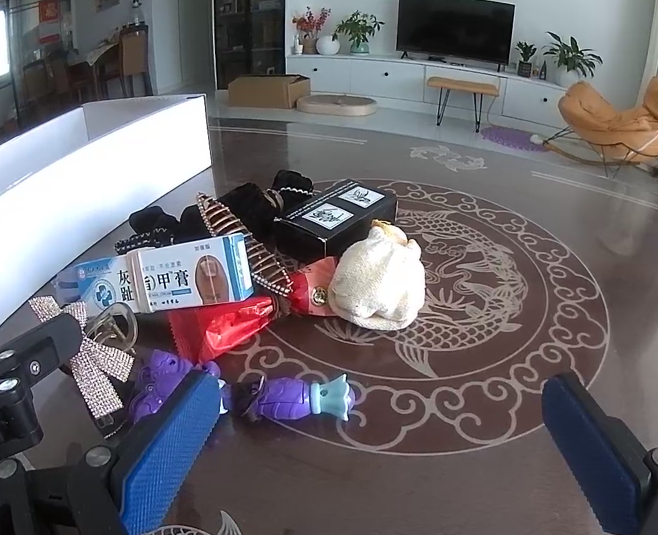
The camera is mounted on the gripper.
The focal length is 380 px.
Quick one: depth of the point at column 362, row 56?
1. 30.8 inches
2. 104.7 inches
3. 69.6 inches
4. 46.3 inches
2
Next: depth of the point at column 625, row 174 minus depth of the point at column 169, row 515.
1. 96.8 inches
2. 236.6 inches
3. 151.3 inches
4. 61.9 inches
4
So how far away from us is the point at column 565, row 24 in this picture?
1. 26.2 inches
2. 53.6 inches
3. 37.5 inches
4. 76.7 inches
4
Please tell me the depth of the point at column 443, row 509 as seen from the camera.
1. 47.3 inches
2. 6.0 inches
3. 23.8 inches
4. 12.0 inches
2
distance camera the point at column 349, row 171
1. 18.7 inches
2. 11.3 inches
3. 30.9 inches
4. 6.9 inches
1
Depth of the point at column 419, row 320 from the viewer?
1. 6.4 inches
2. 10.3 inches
2
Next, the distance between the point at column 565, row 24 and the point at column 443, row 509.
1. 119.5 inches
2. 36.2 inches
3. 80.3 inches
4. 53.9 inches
1
